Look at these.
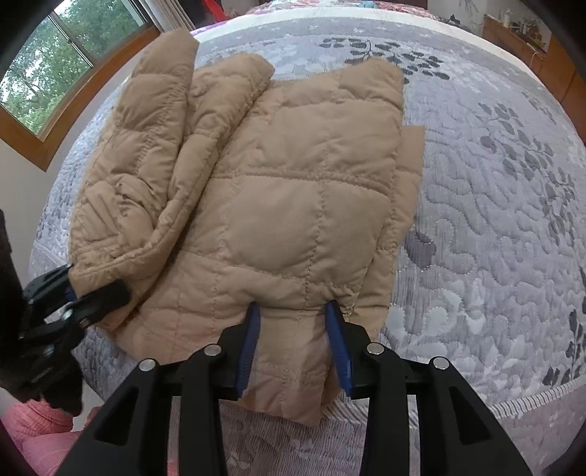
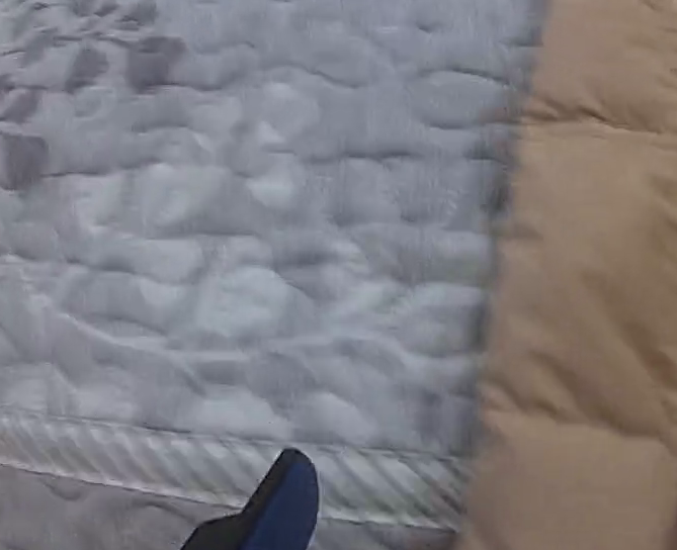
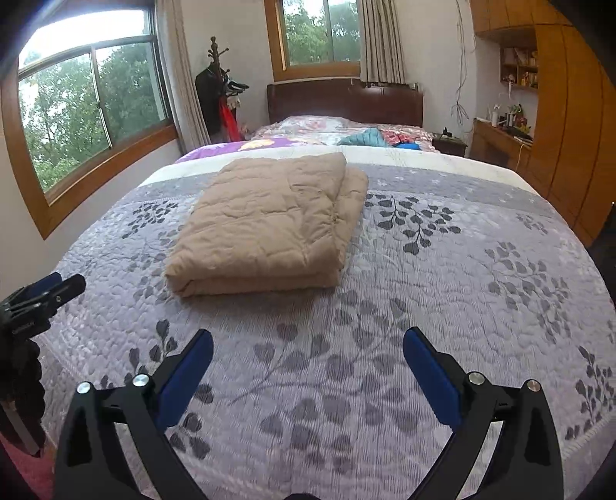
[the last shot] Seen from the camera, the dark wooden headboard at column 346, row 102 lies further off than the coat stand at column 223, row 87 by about 45 cm.
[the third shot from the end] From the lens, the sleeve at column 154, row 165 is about 13 cm away.
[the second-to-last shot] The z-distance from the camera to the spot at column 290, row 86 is 19 cm.
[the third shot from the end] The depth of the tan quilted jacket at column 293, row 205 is 11 cm.
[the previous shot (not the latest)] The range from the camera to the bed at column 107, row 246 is 18 cm.
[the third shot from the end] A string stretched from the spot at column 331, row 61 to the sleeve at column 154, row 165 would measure 26 cm.
